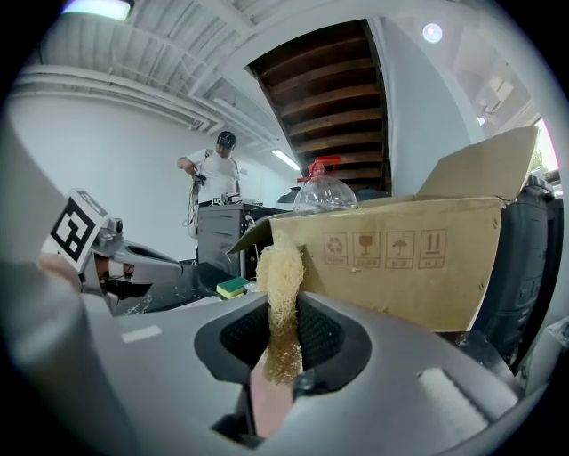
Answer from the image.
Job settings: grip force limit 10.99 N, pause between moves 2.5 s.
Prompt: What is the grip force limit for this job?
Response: 10.99 N

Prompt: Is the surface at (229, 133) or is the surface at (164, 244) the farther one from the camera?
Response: The surface at (164, 244)

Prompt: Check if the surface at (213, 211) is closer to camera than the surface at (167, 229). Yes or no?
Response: Yes

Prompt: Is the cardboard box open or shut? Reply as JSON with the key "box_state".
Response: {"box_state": "open"}

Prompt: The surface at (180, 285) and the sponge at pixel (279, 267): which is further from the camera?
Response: The surface at (180, 285)

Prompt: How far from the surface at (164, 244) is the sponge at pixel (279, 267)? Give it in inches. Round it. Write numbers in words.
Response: Eighty-nine inches

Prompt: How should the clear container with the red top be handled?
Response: Gently, keeping it upright.

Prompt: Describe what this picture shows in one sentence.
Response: A fisheye view from a gripper holding a rough, tan, fibrous object in front of a cardboard box, with a person in a white shirt and dark cap standing in the background of a white-walled room.

